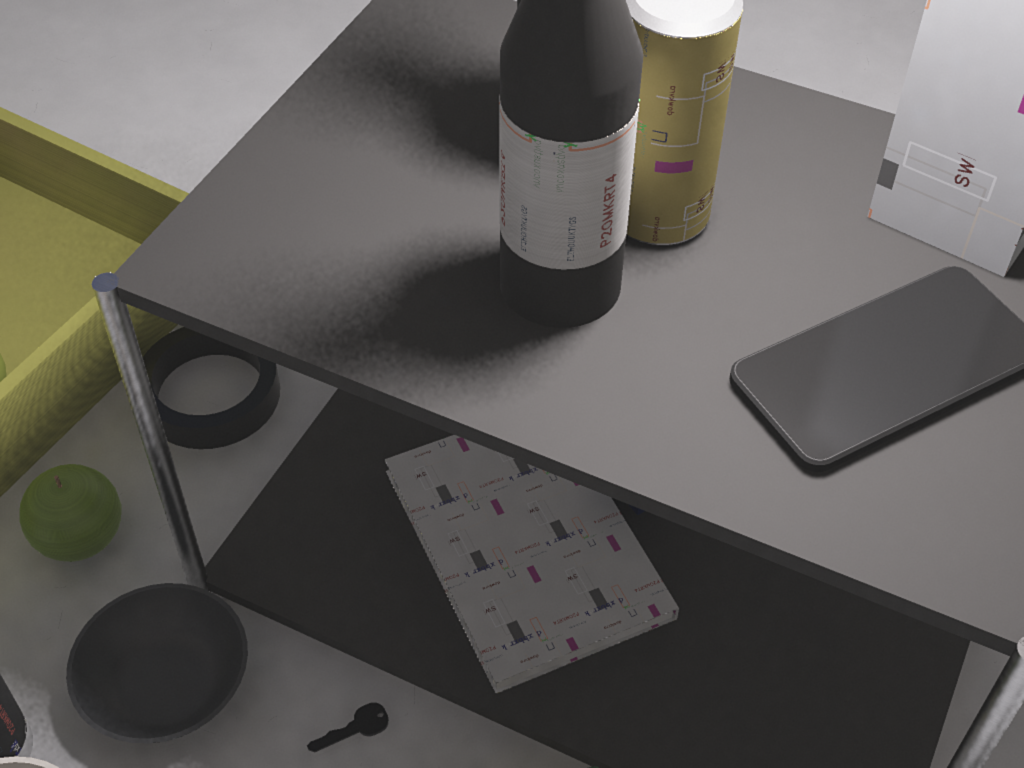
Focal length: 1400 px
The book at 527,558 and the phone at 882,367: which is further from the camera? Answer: The book.
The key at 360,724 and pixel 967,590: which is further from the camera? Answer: The key at 360,724.
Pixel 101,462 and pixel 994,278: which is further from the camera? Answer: Pixel 101,462.
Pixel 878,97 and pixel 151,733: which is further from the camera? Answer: Pixel 878,97.
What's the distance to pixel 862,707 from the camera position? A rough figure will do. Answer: Roughly 84 cm.
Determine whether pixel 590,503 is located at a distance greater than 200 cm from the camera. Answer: No.
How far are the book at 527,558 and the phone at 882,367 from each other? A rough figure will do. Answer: Roughly 32 cm.
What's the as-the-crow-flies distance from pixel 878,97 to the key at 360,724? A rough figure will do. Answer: Roughly 73 cm.
